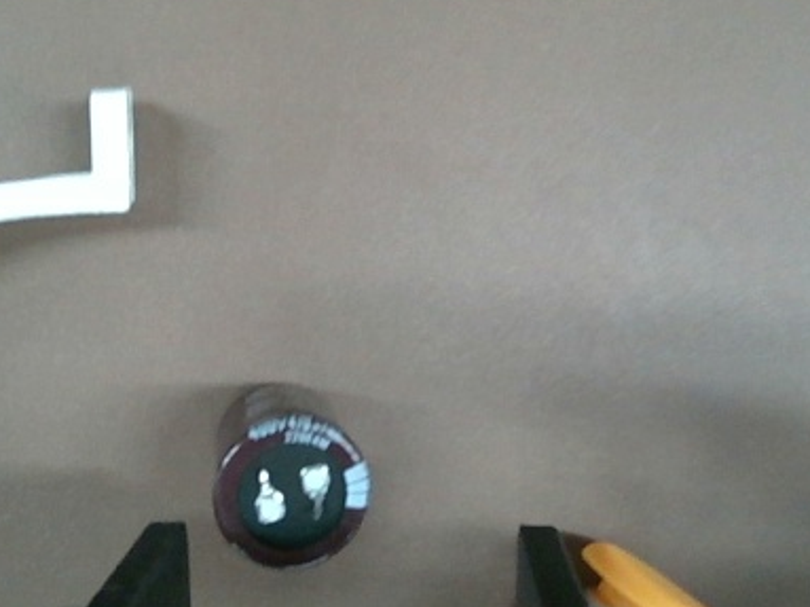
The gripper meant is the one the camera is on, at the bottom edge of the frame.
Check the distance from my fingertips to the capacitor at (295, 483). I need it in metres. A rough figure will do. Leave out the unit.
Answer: 0.03
